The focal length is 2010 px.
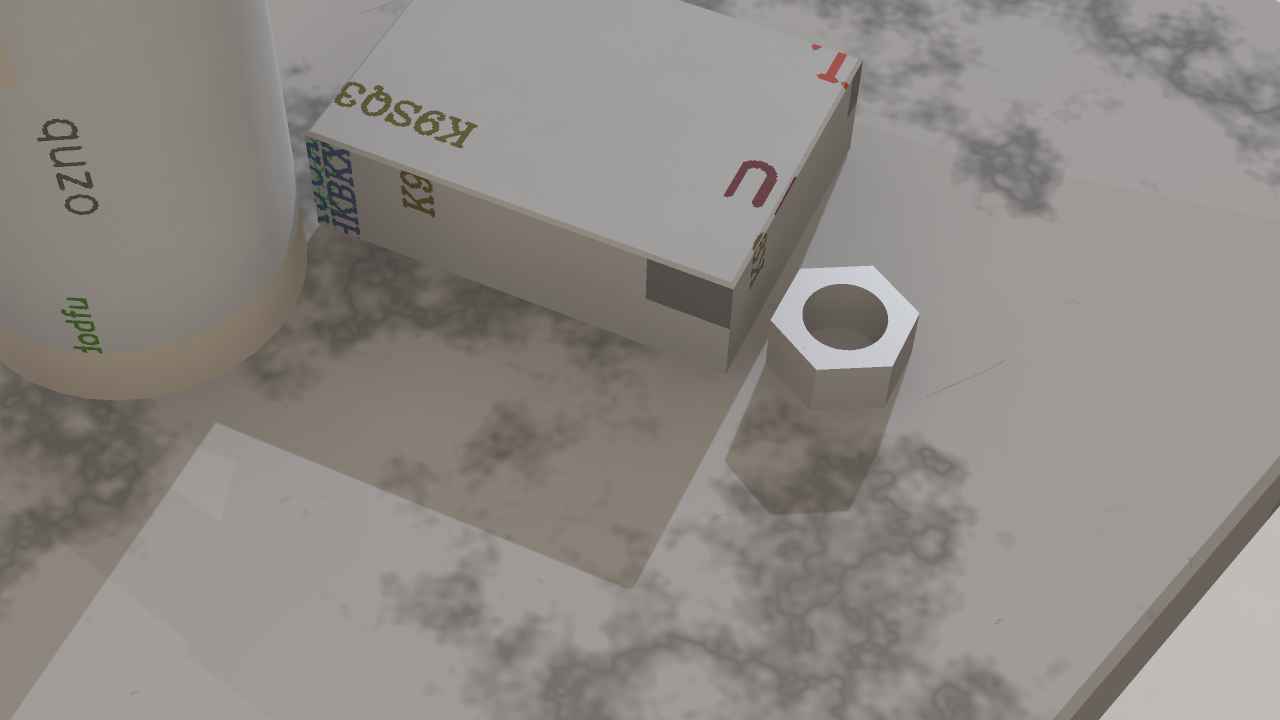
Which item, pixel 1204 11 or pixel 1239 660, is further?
pixel 1239 660

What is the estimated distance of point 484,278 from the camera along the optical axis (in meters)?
0.412

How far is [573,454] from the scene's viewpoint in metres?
0.389

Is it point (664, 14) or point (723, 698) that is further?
point (664, 14)

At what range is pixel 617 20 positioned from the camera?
0.424m

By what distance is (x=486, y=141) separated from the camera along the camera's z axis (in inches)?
15.82

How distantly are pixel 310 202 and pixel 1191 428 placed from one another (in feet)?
0.617

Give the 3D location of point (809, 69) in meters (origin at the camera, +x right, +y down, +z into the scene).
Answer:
(0.035, -0.060, 0.417)

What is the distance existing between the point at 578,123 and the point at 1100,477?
0.409 feet

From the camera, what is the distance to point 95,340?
380mm

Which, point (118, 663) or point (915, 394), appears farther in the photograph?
point (915, 394)

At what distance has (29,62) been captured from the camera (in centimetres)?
32.4

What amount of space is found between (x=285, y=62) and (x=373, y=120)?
60 mm

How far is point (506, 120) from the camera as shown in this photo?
406 mm

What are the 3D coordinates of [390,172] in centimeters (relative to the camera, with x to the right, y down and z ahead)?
(-5.0, -3.7, 40.0)

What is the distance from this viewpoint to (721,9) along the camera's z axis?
46.9cm

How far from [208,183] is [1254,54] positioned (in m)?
0.245

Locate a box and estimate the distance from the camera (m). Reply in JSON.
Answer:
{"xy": [591, 158], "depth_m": 0.400}
